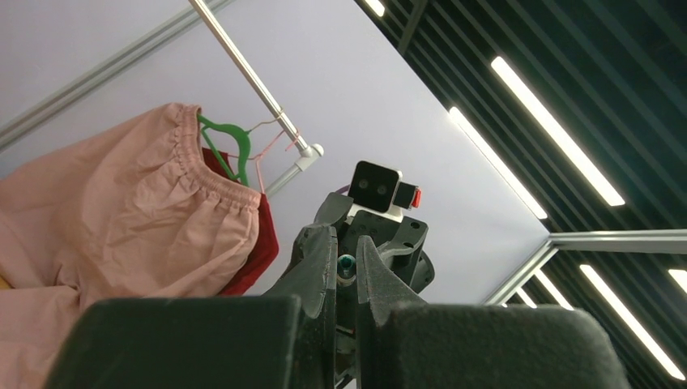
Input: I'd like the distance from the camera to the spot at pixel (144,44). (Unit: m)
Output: 0.825 m
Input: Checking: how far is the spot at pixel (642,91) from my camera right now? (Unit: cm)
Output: 157.5 cm
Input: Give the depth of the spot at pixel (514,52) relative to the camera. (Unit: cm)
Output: 204.6 cm
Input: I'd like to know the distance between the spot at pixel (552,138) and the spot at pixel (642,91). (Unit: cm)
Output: 59.9 cm
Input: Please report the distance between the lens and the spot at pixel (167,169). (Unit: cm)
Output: 61.3 cm
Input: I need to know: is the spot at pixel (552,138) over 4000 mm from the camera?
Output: no
